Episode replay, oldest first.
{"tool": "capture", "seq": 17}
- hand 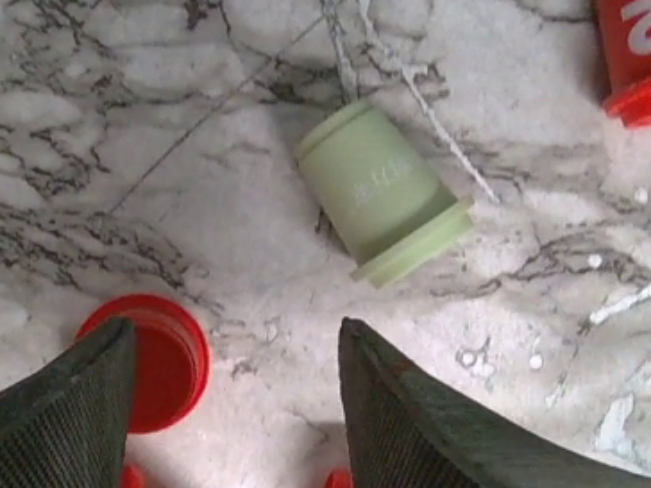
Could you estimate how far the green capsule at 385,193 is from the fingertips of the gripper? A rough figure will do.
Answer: 2 in
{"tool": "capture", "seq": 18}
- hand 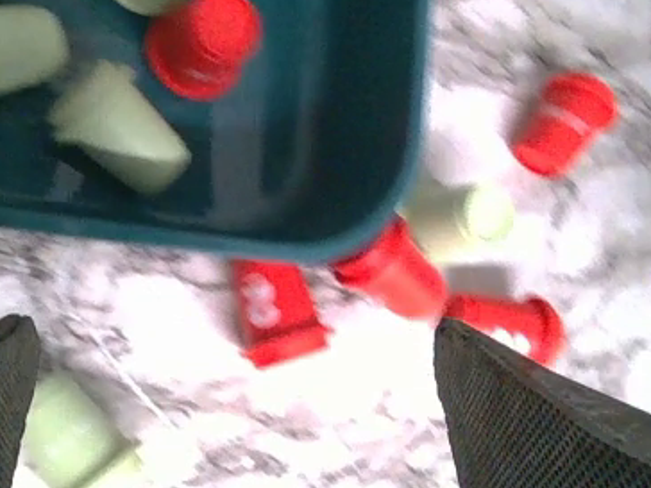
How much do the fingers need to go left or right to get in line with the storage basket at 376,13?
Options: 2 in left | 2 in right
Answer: 2 in right
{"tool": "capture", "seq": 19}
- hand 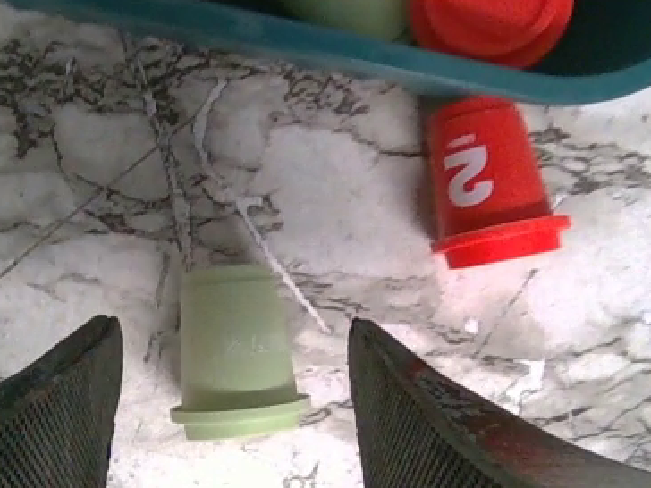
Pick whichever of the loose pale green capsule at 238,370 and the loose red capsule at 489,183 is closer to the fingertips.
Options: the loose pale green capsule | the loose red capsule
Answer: the loose pale green capsule
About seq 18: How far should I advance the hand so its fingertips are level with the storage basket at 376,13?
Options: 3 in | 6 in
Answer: 6 in
